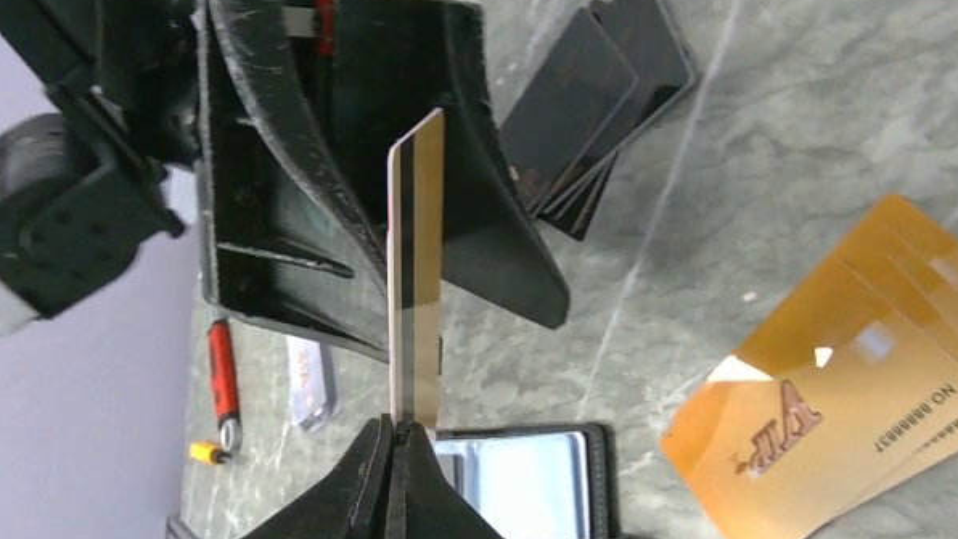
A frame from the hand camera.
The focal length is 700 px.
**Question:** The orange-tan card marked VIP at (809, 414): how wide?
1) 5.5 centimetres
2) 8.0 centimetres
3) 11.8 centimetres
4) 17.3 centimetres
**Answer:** 1

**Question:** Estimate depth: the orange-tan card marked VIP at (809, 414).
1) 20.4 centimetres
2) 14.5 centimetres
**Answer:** 1

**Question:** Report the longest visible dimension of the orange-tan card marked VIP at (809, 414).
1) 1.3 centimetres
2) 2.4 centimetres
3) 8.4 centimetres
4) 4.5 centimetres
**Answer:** 3

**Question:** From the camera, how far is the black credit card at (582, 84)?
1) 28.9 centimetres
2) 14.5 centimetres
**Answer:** 1

